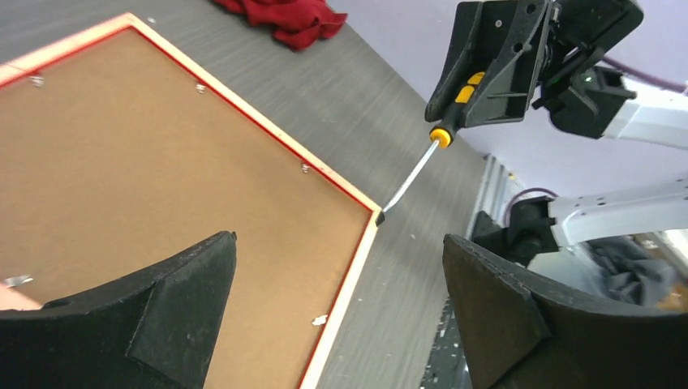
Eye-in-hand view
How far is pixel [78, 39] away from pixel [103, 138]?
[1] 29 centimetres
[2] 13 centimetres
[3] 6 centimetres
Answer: [2]
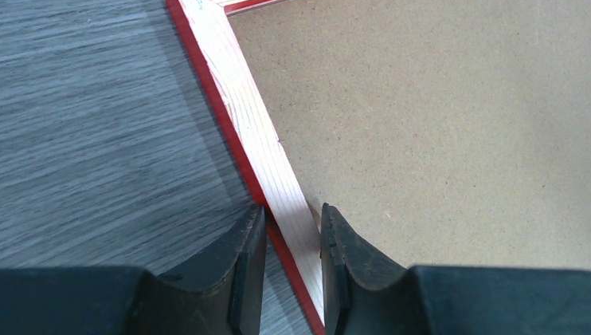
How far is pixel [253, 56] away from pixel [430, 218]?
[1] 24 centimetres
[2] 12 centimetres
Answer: [2]
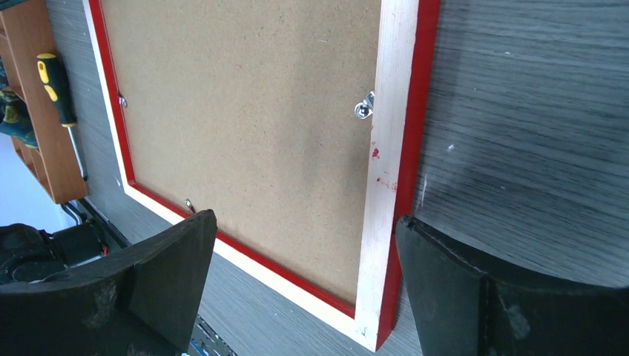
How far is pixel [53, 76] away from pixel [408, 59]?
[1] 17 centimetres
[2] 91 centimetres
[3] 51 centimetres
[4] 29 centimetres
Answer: [3]
